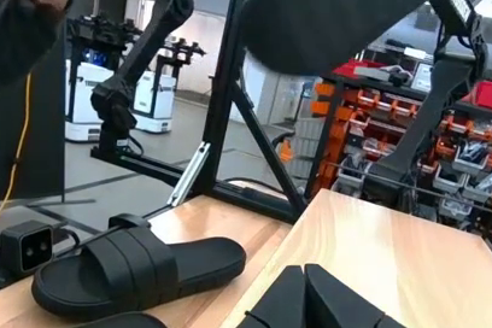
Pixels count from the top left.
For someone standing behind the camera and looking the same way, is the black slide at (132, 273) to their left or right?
Left
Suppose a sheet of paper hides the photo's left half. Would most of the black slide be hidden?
Yes
